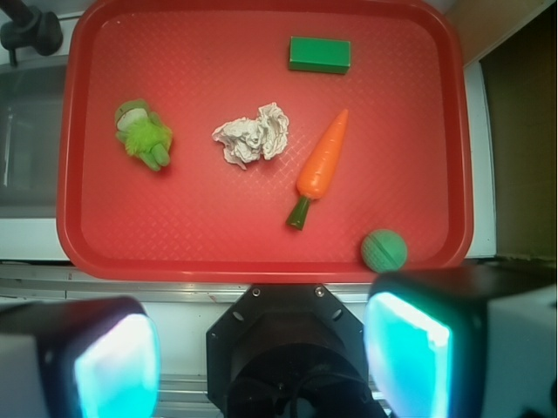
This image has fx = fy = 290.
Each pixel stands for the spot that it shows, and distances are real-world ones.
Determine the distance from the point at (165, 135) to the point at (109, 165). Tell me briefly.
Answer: Roughly 2.9 inches in a straight line.
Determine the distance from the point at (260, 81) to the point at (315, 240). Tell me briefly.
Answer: Roughly 6.7 inches in a straight line.
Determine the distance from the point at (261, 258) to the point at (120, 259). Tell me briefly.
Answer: Roughly 5.4 inches in a straight line.
